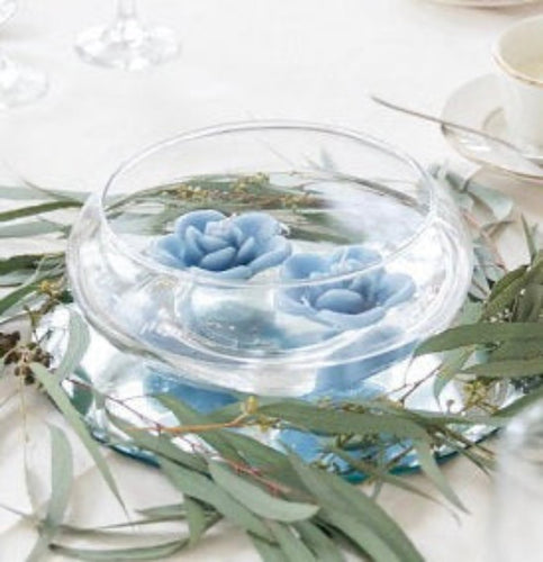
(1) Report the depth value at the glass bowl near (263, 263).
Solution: 1.38m.
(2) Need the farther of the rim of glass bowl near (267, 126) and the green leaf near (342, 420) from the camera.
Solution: The rim of glass bowl.
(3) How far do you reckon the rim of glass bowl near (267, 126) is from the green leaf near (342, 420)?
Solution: 0.27m.
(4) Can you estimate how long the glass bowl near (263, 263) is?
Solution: 0.22m.
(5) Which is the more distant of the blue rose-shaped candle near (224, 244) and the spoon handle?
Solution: The spoon handle.
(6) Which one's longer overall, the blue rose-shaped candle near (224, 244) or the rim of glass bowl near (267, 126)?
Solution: The rim of glass bowl.
